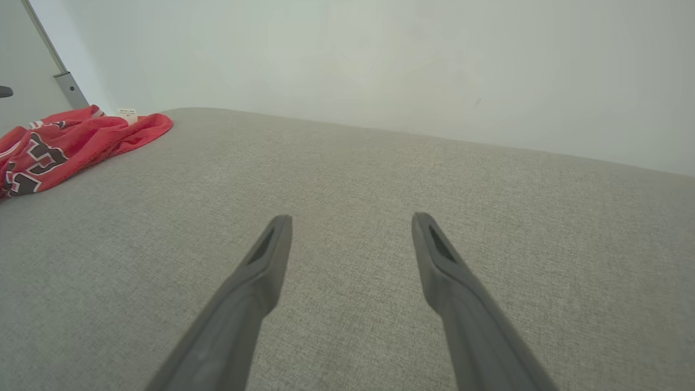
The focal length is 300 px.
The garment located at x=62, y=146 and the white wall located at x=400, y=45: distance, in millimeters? 500 mm.
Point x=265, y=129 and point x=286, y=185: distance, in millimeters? 174 mm.
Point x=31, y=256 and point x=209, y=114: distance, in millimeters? 323 mm.
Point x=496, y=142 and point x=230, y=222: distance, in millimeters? 440 mm.
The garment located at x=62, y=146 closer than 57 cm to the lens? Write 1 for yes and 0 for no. 1
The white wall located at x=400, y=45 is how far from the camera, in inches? 19.7 in.
